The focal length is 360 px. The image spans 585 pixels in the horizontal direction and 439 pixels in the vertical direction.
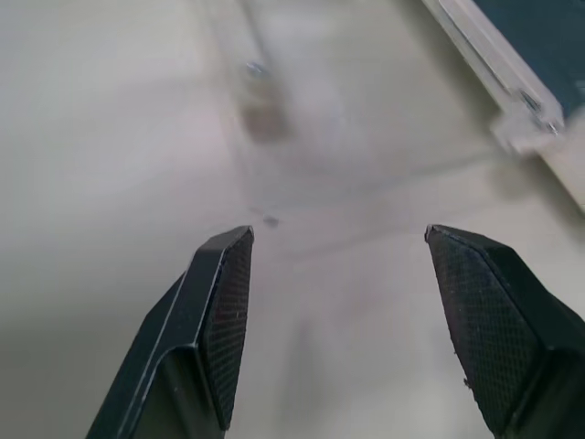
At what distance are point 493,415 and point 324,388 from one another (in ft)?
0.254

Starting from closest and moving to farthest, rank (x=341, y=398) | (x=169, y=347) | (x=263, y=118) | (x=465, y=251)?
(x=169, y=347)
(x=465, y=251)
(x=341, y=398)
(x=263, y=118)

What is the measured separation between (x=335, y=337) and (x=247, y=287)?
6.6 centimetres

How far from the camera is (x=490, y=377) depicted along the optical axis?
0.070m

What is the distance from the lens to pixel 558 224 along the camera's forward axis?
0.187 m

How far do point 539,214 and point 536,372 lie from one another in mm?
163

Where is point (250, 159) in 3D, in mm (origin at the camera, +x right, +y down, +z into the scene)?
(-19, -31, 191)

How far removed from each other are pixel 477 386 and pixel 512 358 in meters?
0.015

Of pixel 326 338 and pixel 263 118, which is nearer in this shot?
pixel 326 338

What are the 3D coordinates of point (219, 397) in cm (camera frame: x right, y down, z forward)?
(-1.3, 3.3, 6.7)

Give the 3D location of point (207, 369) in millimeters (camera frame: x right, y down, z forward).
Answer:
(-14, 26, 61)

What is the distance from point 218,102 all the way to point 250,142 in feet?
0.109

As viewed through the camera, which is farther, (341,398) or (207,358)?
(341,398)

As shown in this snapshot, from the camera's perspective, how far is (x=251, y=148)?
0.194 m

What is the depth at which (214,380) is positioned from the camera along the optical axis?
0.210 ft

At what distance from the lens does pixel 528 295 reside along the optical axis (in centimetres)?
6.4

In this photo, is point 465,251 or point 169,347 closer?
point 169,347

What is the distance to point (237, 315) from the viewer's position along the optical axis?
79 mm

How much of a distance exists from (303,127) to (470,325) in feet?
0.498

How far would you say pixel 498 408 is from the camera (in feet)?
0.221

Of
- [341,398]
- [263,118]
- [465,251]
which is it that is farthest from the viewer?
[263,118]

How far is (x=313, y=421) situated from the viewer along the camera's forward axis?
0.130 m

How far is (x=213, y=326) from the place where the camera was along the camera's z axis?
0.064 meters
